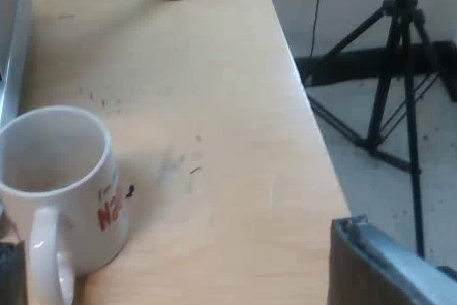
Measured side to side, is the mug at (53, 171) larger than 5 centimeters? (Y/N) Y
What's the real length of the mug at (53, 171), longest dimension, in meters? The length of the mug at (53, 171) is about 0.122 meters.
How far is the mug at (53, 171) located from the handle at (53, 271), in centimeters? The mug at (53, 171) and the handle at (53, 271) sit about 11.2 centimeters from each other.
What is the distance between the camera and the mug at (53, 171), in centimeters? The distance between the lens and the mug at (53, 171) is 47.8 centimeters.
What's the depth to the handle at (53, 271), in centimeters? The handle at (53, 271) has a depth from the camera of 38.1 centimeters.
